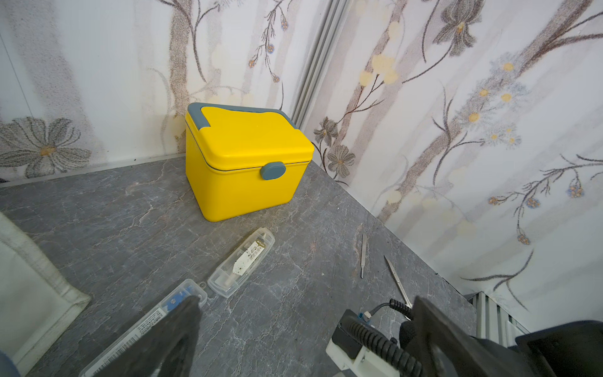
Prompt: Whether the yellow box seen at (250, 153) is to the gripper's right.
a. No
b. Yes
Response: a.

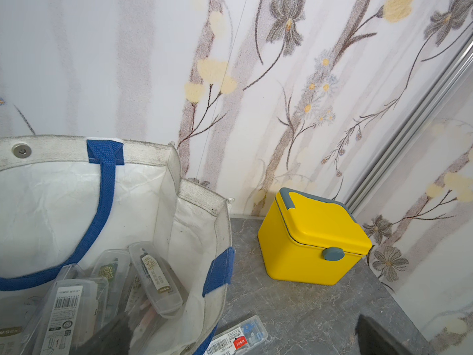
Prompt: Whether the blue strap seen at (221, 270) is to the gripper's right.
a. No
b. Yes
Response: a.

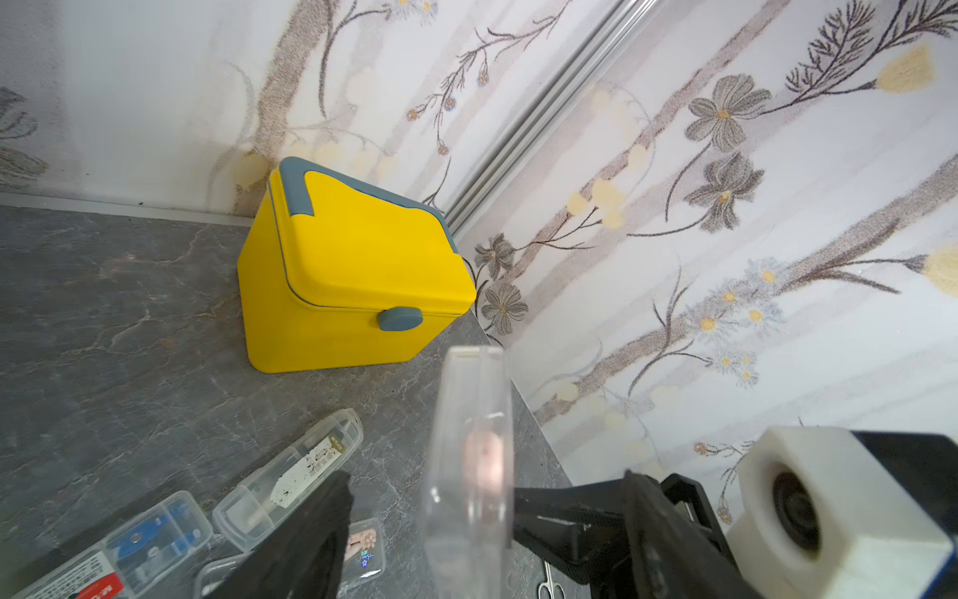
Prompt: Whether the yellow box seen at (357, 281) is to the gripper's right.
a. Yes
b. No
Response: b.

